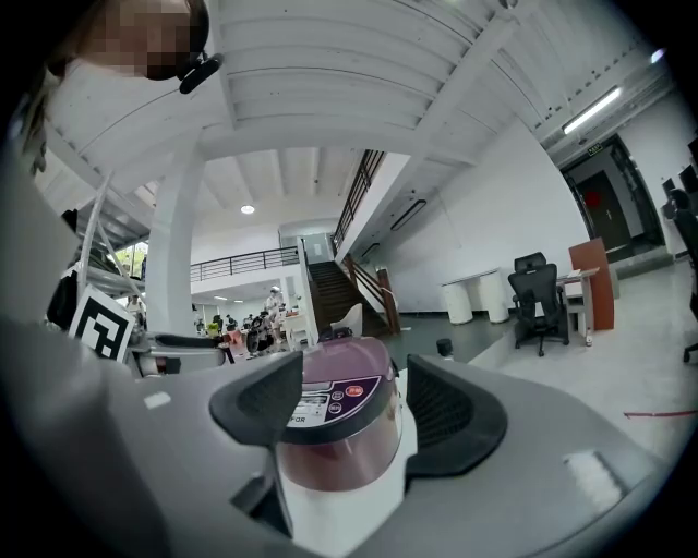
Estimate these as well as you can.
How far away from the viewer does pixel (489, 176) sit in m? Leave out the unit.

1.8

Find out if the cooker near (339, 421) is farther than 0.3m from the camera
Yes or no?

no

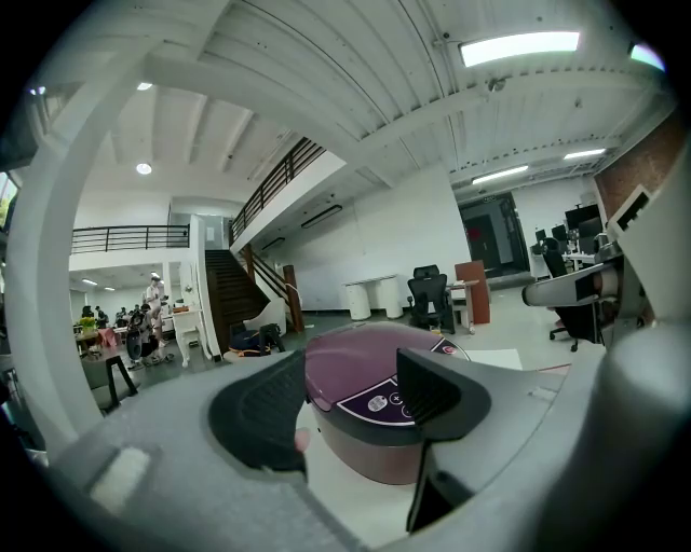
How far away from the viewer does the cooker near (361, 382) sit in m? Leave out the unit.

0.2

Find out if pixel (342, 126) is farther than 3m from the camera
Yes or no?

no

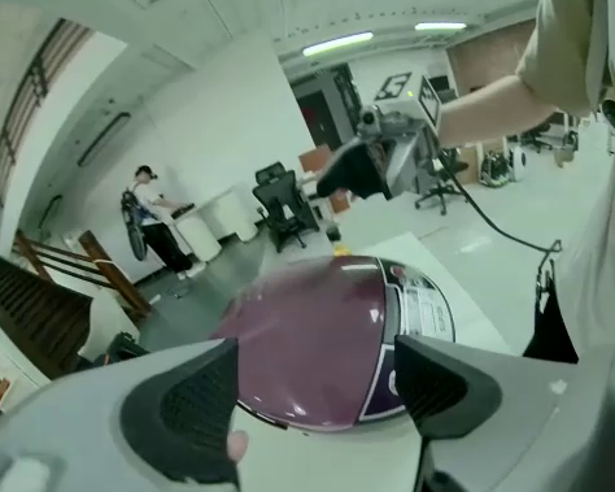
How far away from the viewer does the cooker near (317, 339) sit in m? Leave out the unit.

0.2

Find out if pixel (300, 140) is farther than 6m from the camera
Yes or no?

no

